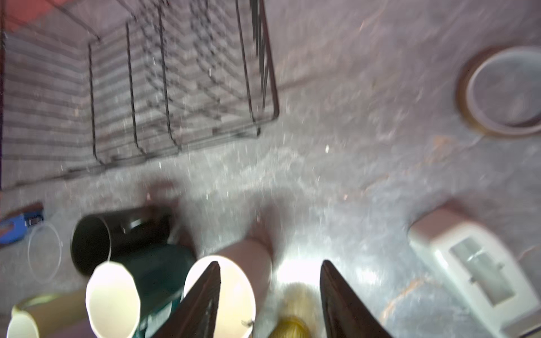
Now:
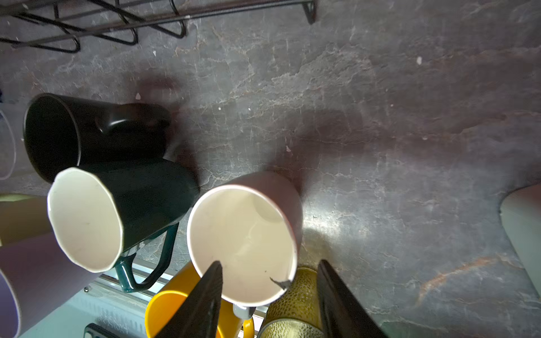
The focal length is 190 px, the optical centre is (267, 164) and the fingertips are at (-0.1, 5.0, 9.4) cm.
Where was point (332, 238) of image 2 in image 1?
[303, 285]
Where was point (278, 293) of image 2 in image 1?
[246, 332]
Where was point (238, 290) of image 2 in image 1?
[222, 337]
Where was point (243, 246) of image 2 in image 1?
[223, 304]
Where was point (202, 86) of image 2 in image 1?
[194, 183]
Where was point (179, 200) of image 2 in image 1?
[180, 274]
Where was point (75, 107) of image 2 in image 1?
[108, 218]
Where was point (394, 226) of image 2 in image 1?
[344, 266]
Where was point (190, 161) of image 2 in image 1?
[188, 239]
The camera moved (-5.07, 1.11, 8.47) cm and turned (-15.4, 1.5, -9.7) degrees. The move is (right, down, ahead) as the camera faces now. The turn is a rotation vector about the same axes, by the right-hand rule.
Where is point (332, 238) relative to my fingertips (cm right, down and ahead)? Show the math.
Same point in image 1: (303, 285)
Lens distortion: small
Corrected for the turn = (303, 285) rotated by (15.4, -1.5, 9.7) degrees = (280, 226)
Shift in x = 280 − 332 = -52 px
Pixels from centre = 280 − 267 = 13 px
Depth = (focal length × move right − pixels from centre × move ahead) / shift = (190 × (-5.07) − 13 × 8.47) / (-52) = (-963.3 − 110.11) / (-52) = -1073.41 / (-52) = 20.6 cm
Right of the camera ≈ 7.1 cm
Down from the camera ≈ 7.5 cm
Offset = (right, down, depth) − fingertips = (7.1, 7.5, 20.6) − (-0.1, 5.0, 9.4) = (7.2, 2.5, 11.2) cm
Between the fingers? no
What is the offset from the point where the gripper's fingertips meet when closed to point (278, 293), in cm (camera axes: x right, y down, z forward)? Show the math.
Same point in image 1: (246, 332)
Lens distortion: small
Corrected for the turn = (246, 332) rotated by (15.4, -1.5, 9.7) degrees = (225, 253)
Shift in x = 225 − 278 = -53 px
Pixels from centre = 225 − 267 = -42 px
Depth = (focal length × move right − pixels from centre × move ahead) / shift = (190 × (-5.07) − (-42) × 8.47) / (-53) = (-963.3 − (-355.74)) / (-53) = -607.56 / (-53) = 11.5 cm
Right of the camera ≈ 0.7 cm
Down from the camera ≈ 7.3 cm
Offset = (right, down, depth) − fingertips = (0.7, 7.3, 11.5) − (-0.1, 5.0, 9.4) = (0.8, 2.3, 2.1) cm
Between the fingers? no
